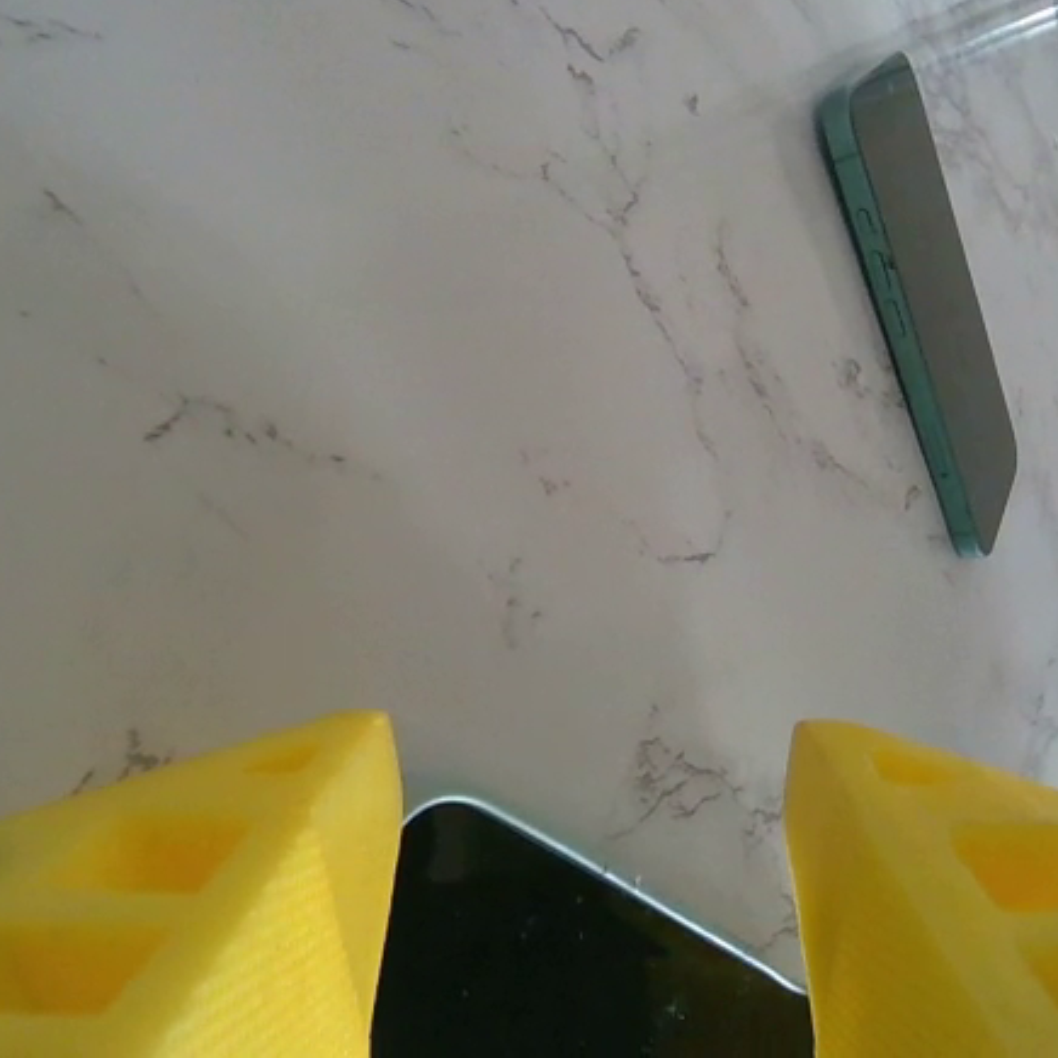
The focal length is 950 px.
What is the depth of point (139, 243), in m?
0.096
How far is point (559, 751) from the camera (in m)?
0.135
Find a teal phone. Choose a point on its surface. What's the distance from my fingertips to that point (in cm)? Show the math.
Where the fingertips would meet: at (593, 767), depth ≈ 9.5 cm
Teal phone: at (874, 134), depth ≈ 25.5 cm
Forward = object depth - fingertip depth = 25.5 - 9.5 = 16.0 cm
Right of the fingertips ≈ 7.7 cm
Down from the fingertips ≈ -12.0 cm
Total distance = √(forward² + right² + down²) = √(16.0² + 7.7² + (-12.0)²) = 21.4 cm
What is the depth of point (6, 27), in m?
0.089
